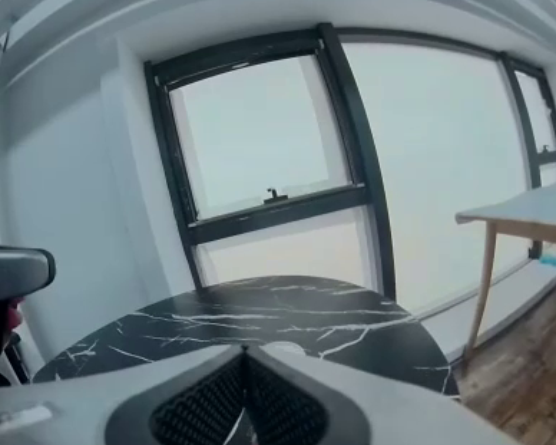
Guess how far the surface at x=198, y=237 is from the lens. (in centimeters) 94.4
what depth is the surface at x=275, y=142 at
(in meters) 1.029
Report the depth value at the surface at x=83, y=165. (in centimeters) 59.6
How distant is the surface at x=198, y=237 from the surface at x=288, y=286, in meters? 0.552
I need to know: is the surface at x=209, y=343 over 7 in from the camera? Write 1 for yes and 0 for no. 1
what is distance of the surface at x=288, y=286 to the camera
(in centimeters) 57.4
